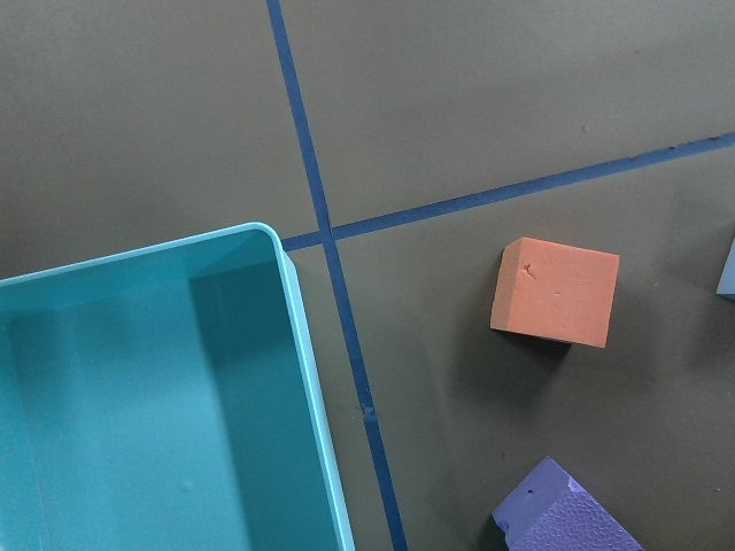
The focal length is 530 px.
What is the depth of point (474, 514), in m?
0.387
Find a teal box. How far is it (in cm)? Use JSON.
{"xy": [164, 427], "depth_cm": 39.3}
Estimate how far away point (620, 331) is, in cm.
39.2
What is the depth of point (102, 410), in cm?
39.5
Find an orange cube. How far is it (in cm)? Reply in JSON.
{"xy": [555, 292], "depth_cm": 33.6}
